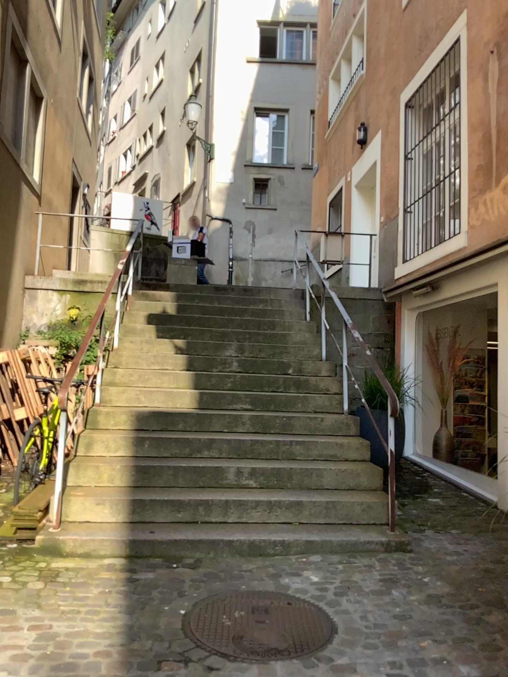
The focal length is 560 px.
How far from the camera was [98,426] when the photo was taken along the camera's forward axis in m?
4.77

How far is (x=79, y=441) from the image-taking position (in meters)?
4.52

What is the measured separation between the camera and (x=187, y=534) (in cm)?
362

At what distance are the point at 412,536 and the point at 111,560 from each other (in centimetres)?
202

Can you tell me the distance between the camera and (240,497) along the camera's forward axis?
4020 millimetres

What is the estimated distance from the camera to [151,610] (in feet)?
9.00

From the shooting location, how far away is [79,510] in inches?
148

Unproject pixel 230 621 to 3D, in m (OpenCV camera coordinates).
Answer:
(-0.12, 1.35, 2.67)

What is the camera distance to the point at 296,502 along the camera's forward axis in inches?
159

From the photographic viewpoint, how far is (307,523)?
12.7ft

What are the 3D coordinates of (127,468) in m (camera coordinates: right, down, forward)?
(-0.96, 0.99, 4.21)

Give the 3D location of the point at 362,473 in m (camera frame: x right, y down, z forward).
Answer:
(0.83, 1.06, 4.36)

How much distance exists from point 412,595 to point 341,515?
98 cm

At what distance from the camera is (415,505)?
4633mm

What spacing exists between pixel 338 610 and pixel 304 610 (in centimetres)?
18
